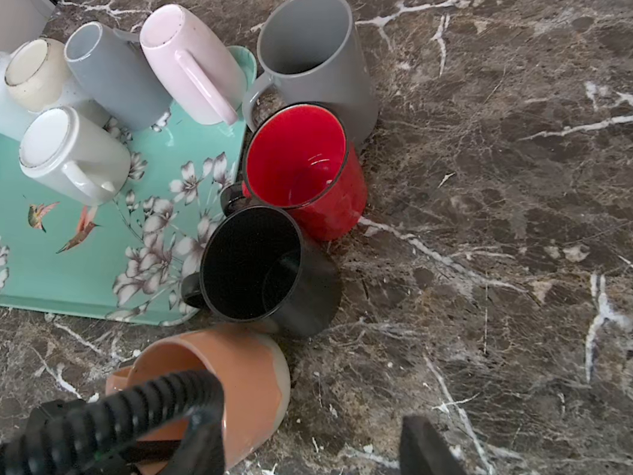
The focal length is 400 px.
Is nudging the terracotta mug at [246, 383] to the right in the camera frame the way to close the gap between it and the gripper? yes
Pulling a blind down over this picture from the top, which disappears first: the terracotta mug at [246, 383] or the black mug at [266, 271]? the black mug
